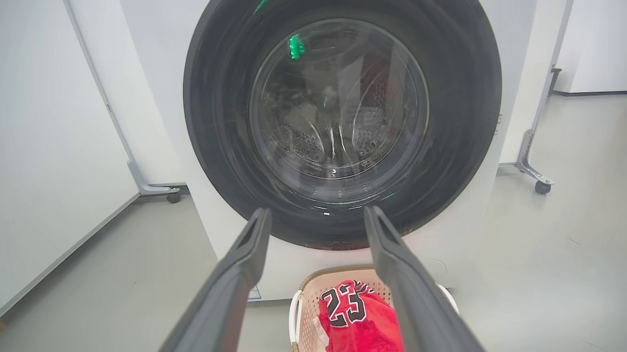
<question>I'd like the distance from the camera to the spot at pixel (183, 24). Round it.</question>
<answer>Roughly 33 cm.</answer>
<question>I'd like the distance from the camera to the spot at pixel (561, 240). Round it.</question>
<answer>Roughly 70 cm.</answer>
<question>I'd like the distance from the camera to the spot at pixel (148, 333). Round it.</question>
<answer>Roughly 54 cm.</answer>
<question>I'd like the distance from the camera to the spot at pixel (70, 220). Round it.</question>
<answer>Roughly 67 cm.</answer>
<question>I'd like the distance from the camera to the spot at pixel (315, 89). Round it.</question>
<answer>Roughly 41 cm.</answer>
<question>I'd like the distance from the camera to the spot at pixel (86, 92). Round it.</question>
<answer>Roughly 74 cm.</answer>
